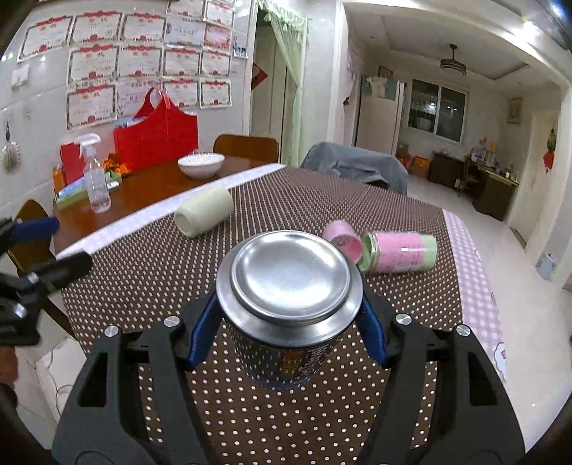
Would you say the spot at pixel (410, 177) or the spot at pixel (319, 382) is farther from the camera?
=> Farther: the spot at pixel (410, 177)
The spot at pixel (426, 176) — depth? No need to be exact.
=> 3842 mm or so.
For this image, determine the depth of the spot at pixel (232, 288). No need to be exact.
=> Approximately 85 mm.
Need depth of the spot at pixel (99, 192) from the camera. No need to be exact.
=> About 436 mm from the camera.
